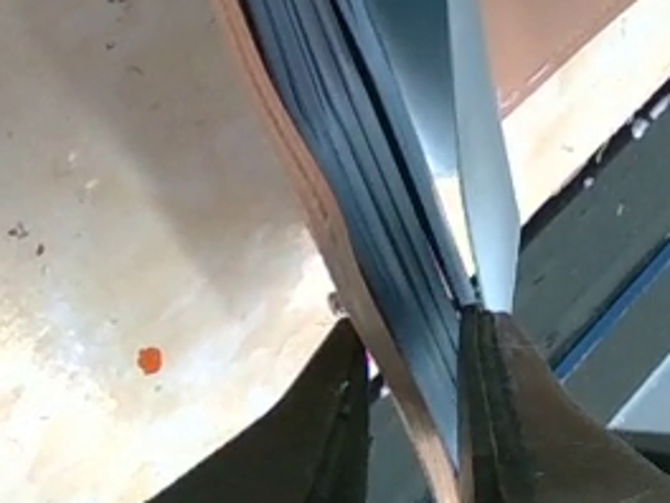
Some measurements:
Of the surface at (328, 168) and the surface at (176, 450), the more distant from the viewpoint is the surface at (176, 450).
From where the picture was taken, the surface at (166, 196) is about 19 cm away.
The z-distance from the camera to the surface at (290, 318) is 23 cm.
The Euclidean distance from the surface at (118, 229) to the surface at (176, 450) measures 6 cm.
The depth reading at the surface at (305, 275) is 23 cm.
